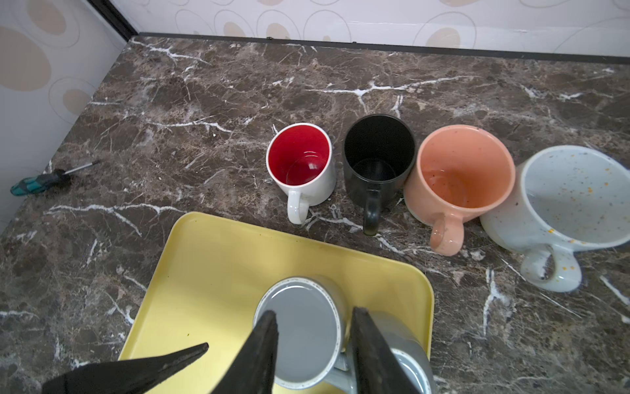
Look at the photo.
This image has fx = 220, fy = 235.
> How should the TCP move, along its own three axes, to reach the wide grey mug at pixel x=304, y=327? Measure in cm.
Left 0.7 cm, down 8.5 cm, forward 5.4 cm.
